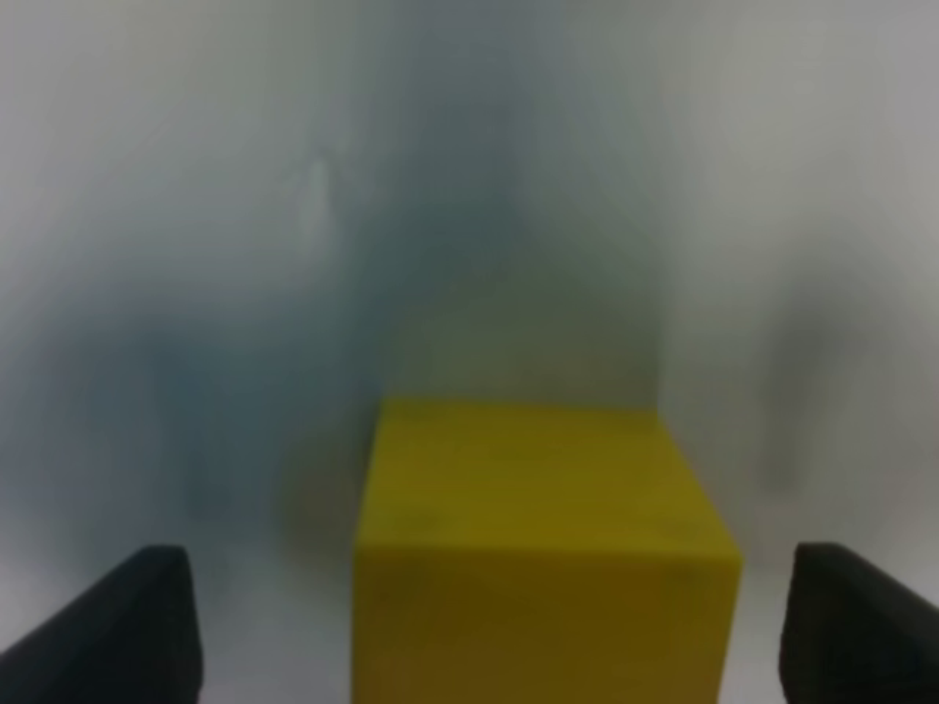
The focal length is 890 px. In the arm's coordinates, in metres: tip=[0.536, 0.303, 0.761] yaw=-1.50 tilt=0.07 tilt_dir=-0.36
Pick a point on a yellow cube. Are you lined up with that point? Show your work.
Yellow cube: at (543, 543)
Spot straight below the gripper: (501, 574)
Offset right in the image ≈ 0.004 m
Offset up in the image ≈ 0.016 m
Image right, in the arm's axes = (cos(yaw), sin(yaw)) = (cos(-1.50), sin(-1.50)) = (0.071, -0.997)
Image up, in the arm's axes = (-sin(yaw), cos(yaw)) = (0.997, 0.071)
Move = offset right × image right + offset up × image up = 0.004 × (0.071, -0.997) + 0.016 × (0.997, 0.071) = (0.016, -0.003) m
New position = tip + move = (0.536, 0.303) + (0.016, -0.003) = (0.552, 0.300) m
Distance to move = √(0.016² + (-0.003)²) = 0.016 m
Lined up (within 0.02 m)? 0.016 < 0.02, so yes
